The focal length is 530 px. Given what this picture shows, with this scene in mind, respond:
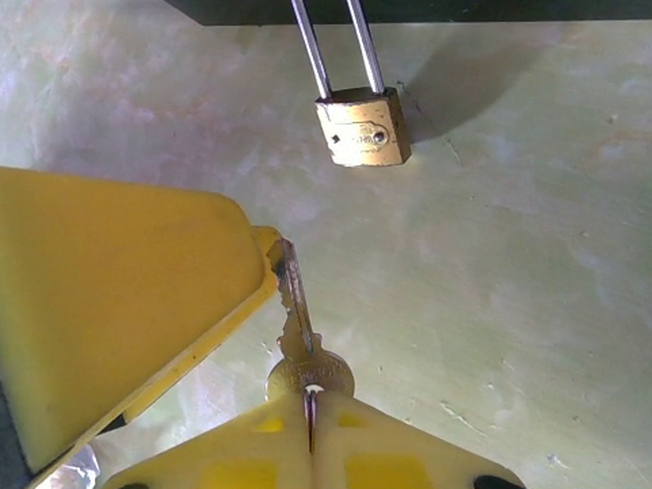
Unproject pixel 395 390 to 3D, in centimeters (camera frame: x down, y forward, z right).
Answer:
(5.0, 18.4, 2.3)

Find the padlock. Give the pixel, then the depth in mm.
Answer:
[361, 129], 181 mm

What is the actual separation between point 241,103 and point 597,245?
0.158 metres

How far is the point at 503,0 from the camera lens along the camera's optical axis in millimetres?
166

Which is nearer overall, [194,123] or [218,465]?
[218,465]

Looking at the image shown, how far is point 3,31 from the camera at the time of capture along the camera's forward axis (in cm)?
38.6

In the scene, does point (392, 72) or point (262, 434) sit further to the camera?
point (392, 72)

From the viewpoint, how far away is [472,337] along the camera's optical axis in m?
0.173

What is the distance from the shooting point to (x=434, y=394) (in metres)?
0.177

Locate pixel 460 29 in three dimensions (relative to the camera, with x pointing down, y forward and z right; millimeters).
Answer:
(-78, 188, 48)

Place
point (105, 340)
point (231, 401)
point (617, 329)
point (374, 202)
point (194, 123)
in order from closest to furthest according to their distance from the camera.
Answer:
point (105, 340) < point (617, 329) < point (374, 202) < point (231, 401) < point (194, 123)

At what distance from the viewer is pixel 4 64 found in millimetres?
376

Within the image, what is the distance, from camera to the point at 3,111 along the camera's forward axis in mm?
365

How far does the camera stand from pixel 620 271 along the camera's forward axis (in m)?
0.153

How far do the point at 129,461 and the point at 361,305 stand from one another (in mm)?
141

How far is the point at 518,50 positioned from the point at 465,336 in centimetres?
9.7

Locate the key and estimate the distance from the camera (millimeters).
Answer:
[297, 323], 103 millimeters

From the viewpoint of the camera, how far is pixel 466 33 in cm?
18.7

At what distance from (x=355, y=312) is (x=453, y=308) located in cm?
3.6
